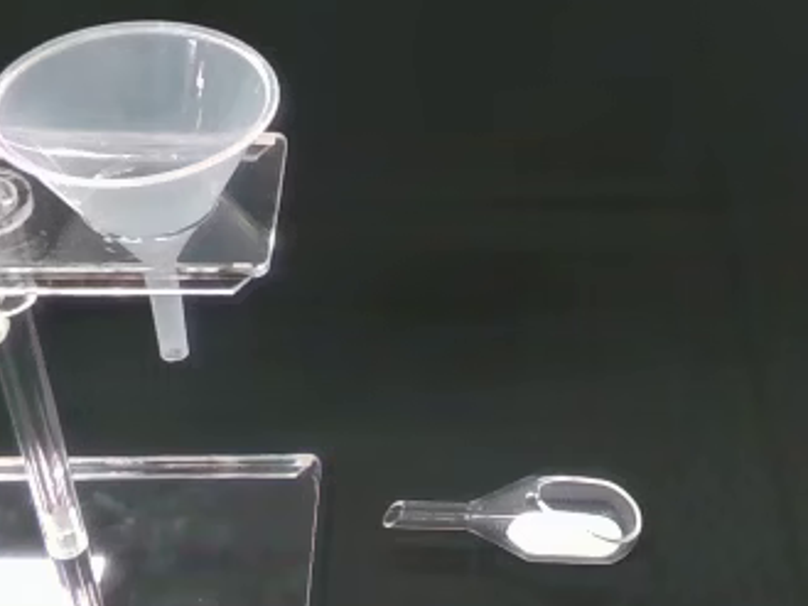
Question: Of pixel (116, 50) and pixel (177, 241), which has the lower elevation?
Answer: pixel (177, 241)

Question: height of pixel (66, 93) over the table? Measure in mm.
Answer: 206

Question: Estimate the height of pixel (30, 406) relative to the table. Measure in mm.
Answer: 90

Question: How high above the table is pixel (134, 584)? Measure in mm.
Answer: 0

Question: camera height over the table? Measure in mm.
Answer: 492

